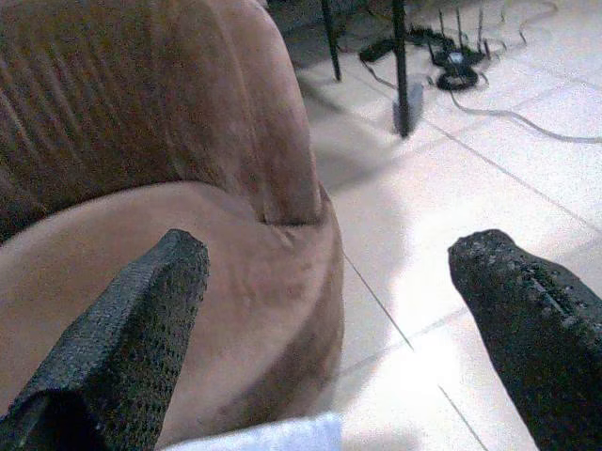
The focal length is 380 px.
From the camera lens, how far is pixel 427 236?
101.1 cm

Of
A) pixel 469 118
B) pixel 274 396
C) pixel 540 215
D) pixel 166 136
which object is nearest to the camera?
pixel 274 396

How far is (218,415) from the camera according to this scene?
0.466 meters

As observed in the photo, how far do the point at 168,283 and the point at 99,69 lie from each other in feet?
2.420

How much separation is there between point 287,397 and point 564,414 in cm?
54.8

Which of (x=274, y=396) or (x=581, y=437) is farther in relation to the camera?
(x=274, y=396)

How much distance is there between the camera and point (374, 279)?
3.123 ft

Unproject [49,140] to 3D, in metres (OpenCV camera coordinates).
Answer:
(-0.470, -0.153, 0.714)

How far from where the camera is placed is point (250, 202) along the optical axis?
605 mm

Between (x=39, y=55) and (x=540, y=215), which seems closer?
(x=39, y=55)

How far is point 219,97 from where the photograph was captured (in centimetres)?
53.7

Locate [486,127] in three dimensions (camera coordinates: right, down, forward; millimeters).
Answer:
(627, -318, 1274)

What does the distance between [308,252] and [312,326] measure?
11.0 cm

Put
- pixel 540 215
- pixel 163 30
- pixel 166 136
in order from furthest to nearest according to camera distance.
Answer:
pixel 540 215, pixel 166 136, pixel 163 30

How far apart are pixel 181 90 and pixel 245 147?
18.8 cm

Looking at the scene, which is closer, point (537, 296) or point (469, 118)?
point (537, 296)

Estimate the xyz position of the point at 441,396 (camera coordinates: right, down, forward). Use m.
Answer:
(0.273, 0.337, 0.733)

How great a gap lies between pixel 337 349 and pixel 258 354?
0.951 feet

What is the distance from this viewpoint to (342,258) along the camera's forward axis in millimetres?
673

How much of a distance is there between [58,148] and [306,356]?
1.963ft

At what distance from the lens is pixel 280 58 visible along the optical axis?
0.524 m

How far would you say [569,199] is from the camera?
992 millimetres

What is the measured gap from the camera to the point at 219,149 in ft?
1.937
